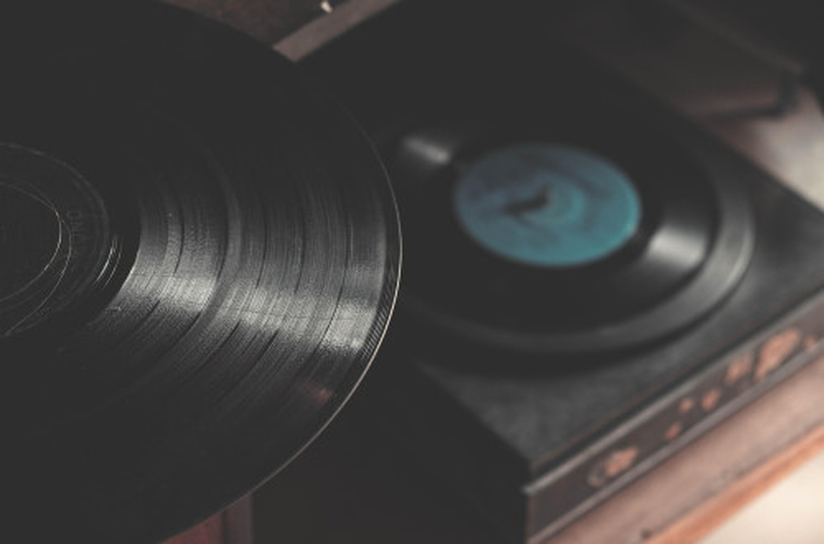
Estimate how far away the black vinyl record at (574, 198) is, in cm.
104.0
